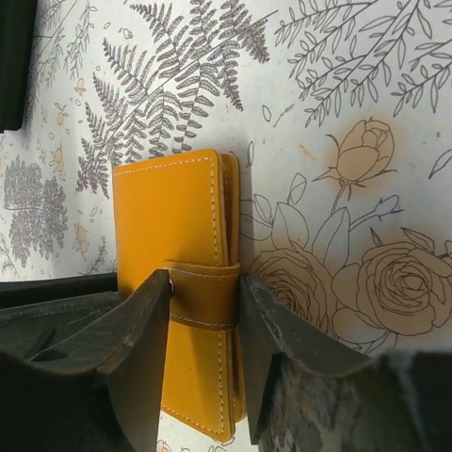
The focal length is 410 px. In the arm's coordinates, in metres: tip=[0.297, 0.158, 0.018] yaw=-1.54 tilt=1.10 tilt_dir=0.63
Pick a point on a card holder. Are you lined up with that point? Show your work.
Card holder: at (176, 190)
Where the gripper would land if lowered vertically: (204, 280)
Offset right in the picture ≈ -0.017 m
Offset up in the picture ≈ 0.034 m
Picture right, in the arm's axes = (cos(yaw), sin(yaw)) = (cos(-1.54), sin(-1.54)) = (0.031, -1.000)
Picture up, in the arm's axes = (-sin(yaw), cos(yaw)) = (1.000, 0.031)
Move = offset right × picture right + offset up × picture up = -0.017 × (0.031, -1.000) + 0.034 × (1.000, 0.031) = (0.033, 0.018) m
New position = tip + move = (0.297, 0.158) + (0.033, 0.018) = (0.330, 0.176) m
Distance to move = √(0.033² + 0.018²) = 0.038 m
Lined up (within 0.02 m)? 0.038 ≥ 0.02, so no
